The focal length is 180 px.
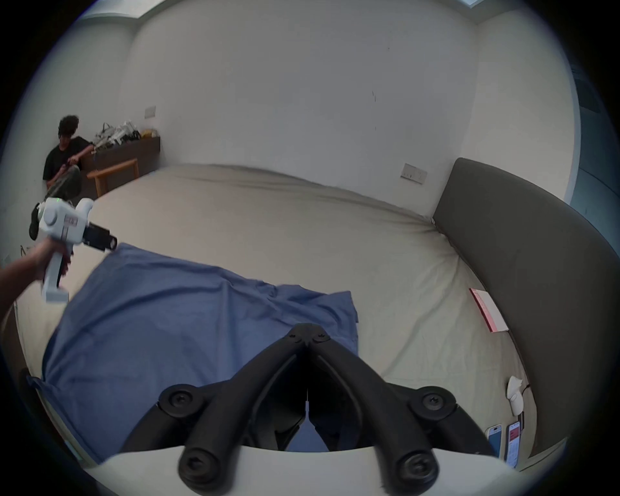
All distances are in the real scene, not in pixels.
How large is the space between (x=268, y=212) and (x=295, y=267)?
1.021 feet

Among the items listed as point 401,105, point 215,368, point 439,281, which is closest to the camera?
point 215,368

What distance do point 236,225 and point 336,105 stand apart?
920mm

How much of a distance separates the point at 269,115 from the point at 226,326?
1178 mm

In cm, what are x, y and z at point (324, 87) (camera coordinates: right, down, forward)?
(8.7, -94.9, 80.9)

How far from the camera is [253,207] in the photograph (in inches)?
27.01

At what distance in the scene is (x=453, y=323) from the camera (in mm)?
379

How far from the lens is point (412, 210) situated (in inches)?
45.11

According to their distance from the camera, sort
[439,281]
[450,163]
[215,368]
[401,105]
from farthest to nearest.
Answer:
[450,163] → [401,105] → [439,281] → [215,368]

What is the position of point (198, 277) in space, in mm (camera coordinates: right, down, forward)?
(-248, 65, 356)

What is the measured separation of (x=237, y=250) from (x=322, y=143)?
2.920ft

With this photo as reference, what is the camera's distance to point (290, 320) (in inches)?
12.57

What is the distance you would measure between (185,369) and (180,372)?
0.010 metres

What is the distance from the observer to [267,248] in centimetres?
49.9

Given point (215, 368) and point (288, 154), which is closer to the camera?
point (215, 368)

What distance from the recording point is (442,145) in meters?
0.862

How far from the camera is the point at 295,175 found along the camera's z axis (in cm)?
114.6

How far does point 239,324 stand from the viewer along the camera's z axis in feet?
0.975

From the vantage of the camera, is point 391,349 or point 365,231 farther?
point 365,231

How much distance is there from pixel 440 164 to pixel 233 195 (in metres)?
1.270

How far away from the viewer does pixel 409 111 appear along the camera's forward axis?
0.802 metres

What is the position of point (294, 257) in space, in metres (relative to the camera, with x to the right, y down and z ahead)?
(-0.041, 0.025, 0.490)

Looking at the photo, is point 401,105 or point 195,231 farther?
point 401,105
